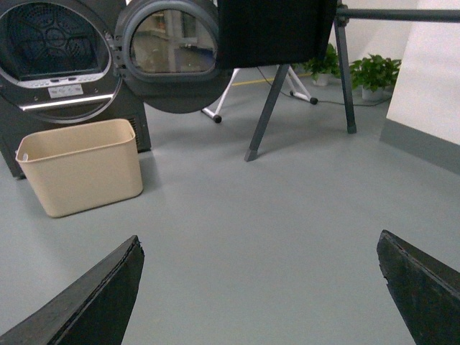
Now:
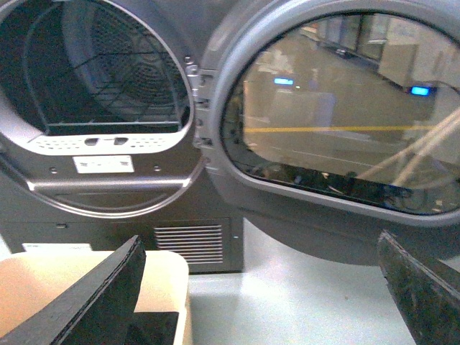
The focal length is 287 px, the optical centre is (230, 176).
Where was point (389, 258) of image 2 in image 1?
on the gripper
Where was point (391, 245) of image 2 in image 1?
on the gripper
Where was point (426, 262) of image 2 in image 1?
on the gripper
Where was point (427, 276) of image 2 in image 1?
on the gripper
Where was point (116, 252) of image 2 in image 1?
on the gripper
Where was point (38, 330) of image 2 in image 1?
on the gripper
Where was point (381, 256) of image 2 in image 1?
on the gripper
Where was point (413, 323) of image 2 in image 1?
on the gripper
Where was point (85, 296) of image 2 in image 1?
on the gripper
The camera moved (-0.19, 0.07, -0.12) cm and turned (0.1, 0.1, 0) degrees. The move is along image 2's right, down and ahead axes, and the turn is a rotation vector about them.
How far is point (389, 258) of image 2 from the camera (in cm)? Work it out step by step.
Match in image 1: it moves with the camera, so can't triangulate
Depth by eye ~ 9.2 cm
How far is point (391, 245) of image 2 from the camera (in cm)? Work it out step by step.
Match in image 1: it moves with the camera, so can't triangulate
Depth by eye ~ 9.1 cm
